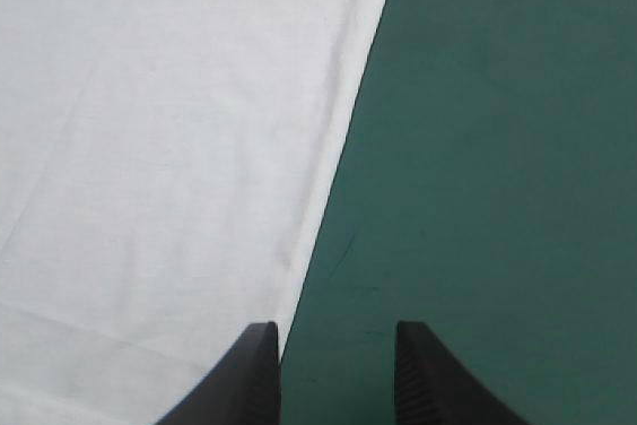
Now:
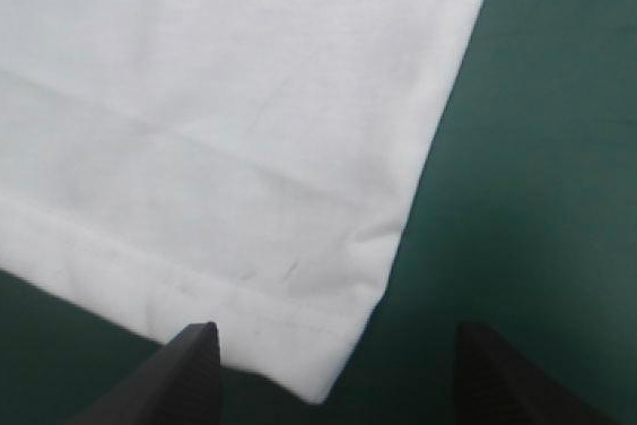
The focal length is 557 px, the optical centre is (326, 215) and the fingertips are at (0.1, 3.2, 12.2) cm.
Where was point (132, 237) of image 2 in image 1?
[111, 411]
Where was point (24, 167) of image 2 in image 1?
[39, 372]
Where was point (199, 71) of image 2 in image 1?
[156, 311]
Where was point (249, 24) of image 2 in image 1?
[185, 285]
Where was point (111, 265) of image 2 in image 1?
out of view
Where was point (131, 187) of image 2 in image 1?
[111, 380]
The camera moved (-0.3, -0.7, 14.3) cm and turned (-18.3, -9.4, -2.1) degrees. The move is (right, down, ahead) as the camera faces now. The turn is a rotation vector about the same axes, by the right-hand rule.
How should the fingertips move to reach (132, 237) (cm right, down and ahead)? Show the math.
Match in image 1: (111, 411)
Lens distortion: small
With the camera's turn undone = (111, 411) rotated by (18.3, 9.4, 2.1) degrees = (216, 215)
Shift in x = 216 - 132 = 84 px
Pixels from centre = 216 - 326 = -110 px
Depth = (focal length * move right - pixels from centre * move ahead) / shift = (557 * (-0.3) - (-110) * 14.3) / 84 = (-167.1 - (-1573)) / 84 = 1405.9 / 84 = 16.7 cm
Right of the camera = (x - centre x) * depth / focal length = (132 - 326) * 16.7 / 557 = -5.8 cm
Down from the camera = (y - centre y) * depth / focal length = (237 - 215) * 16.7 / 557 = 0.7 cm
Offset = (right, down, depth) - fingertips = (-5.8, 0.7, 16.7) - (0.1, 3.2, 12.2) = (-5.9, -2.5, 4.5) cm
Would the fingertips close on that exact spot? no
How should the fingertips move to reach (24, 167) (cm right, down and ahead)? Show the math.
Match in image 1: (39, 372)
Lens distortion: small
With the camera's turn undone = (39, 372) rotated by (18.3, 9.4, 2.1) degrees = (152, 178)
Shift in x = 152 - 24 = 128 px
Pixels from centre = 152 - 326 = -174 px
Depth = (focal length * move right - pixels from centre * move ahead) / shift = (557 * (-0.3) - (-174) * 14.3) / 128 = (-167.1 - (-2488.2)) / 128 = 2321.1 / 128 = 18.1 cm
Right of the camera = (x - centre x) * depth / focal length = (24 - 326) * 18.1 / 557 = -9.8 cm
Down from the camera = (y - centre y) * depth / focal length = (167 - 215) * 18.1 / 557 = -1.6 cm
Offset = (right, down, depth) - fingertips = (-9.8, -1.6, 18.1) - (0.1, 3.2, 12.2) = (-9.9, -4.8, 5.9) cm
Would the fingertips close on that exact spot? no
